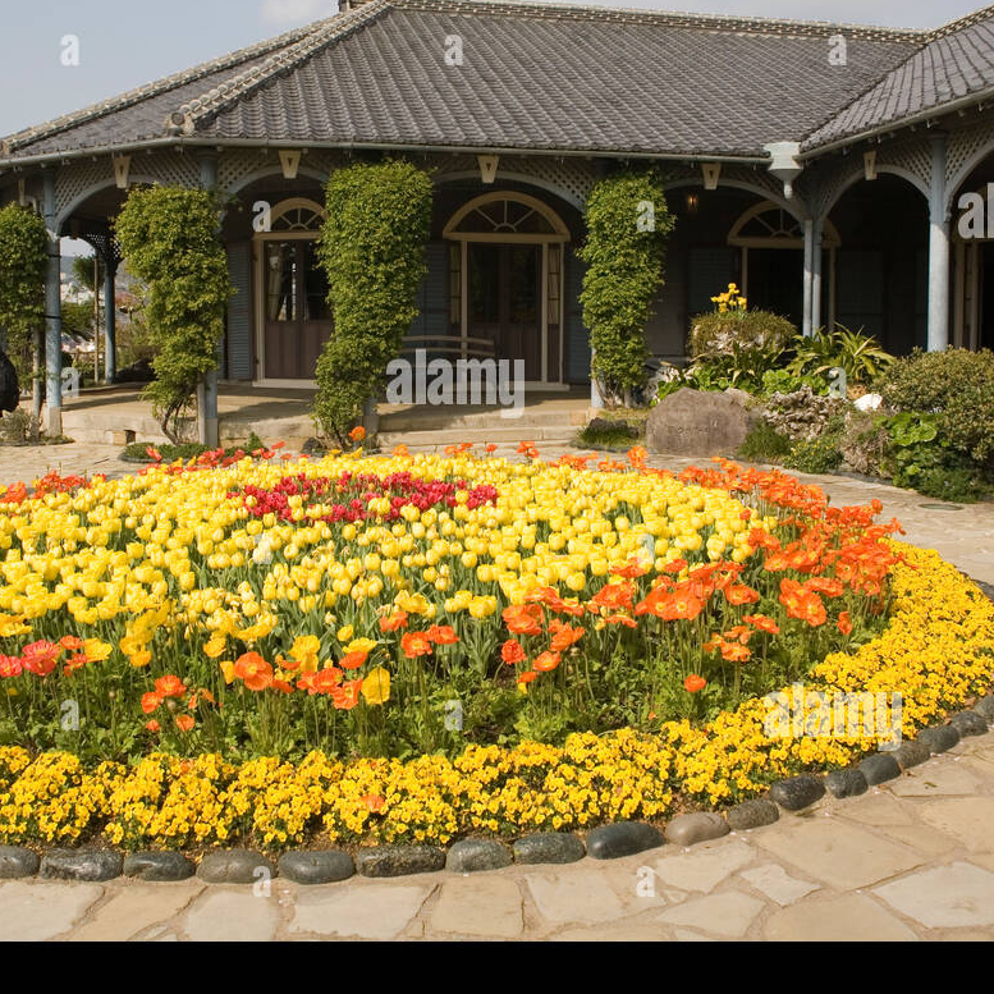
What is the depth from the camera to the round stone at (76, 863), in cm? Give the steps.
Edge pixels: (40, 863), (122, 865)
True size across the line of sight ≈ 23.0 cm
Size in the image = √((122 − 40)² + (865 − 863)²) = 82 px
Focal length ≈ 1090 px
Distance = focal length × true size / size in the image = 1090 × 23.0 / 82 = 305.7 cm
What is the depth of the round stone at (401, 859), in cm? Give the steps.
Edge pixels: (356, 860), (445, 860)
True size across the line of sight ≈ 25.2 cm
Size in the image = 445 − 356 = 89 px
Distance = focal length × true size / size in the image = 1090 × 25.2 / 89 = 308.6 cm
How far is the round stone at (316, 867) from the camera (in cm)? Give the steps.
Edge pixels: (277, 868), (355, 864)
True size across the line of sight ≈ 21.7 cm
Size in the image = √((355 − 277)² + (868 − 864)²) = 78 px
Distance = focal length × true size / size in the image = 1090 × 21.7 / 78 = 303.2 cm
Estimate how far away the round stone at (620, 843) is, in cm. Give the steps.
Edge pixels: (586, 847), (661, 832)
True size across the line of sight ≈ 22.6 cm
Size in the image = √((661 − 586)² + (847 − 832)²) = 76 px
Distance = focal length × true size / size in the image = 1090 × 22.6 / 76 = 324.1 cm
